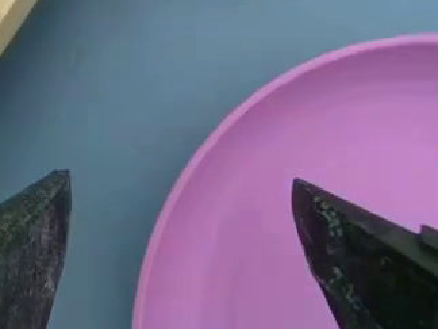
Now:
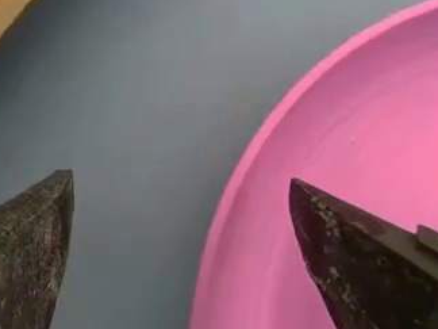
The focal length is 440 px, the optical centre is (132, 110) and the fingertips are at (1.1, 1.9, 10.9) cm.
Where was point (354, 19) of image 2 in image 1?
[276, 60]
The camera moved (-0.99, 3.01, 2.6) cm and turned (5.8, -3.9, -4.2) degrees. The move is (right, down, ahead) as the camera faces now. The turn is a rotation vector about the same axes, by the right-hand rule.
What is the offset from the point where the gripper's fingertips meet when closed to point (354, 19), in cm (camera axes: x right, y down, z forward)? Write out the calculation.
Same point in image 1: (276, 60)
Lens distortion: small
Without the rotation = (276, 60) rotated by (-5.8, 3.9, 4.2) degrees = (311, 116)
Parallax in y = 116 - 19 = 97 px
Pixels from centre = 116 - 110 = 6 px
Depth = (focal length * move down - pixels from centre * move ahead) / parallax = (440 * 3.01 - 6 * 2.6) / 97 = (1324.4 - 15.6) / 97 = 1308.8 / 97 = 13.5 cm
Right of the camera = (x - centre x) * depth / focal length = (354 - 132) * 13.5 / 440 = 6.8 cm
Down from the camera = (y - centre y) * depth / focal length = (19 - 110) * 13.5 / 440 = -2.8 cm
Offset = (right, down, depth) - fingertips = (6.8, -2.8, 13.5) - (1.1, 1.9, 10.9) = (5.7, -4.7, 2.6) cm
Between the fingers? no
